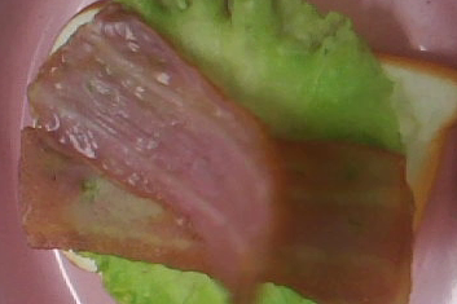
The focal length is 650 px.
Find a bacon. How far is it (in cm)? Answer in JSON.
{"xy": [121, 105], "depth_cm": 18.9}
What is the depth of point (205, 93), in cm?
17.9
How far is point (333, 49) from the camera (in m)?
0.165
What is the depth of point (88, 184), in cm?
20.7
